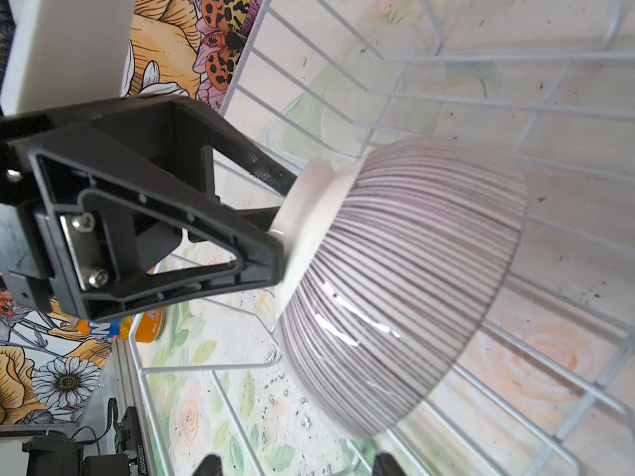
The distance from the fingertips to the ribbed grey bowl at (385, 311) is 5 centimeters.
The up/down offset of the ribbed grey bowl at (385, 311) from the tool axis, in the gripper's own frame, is 4 centimeters up.
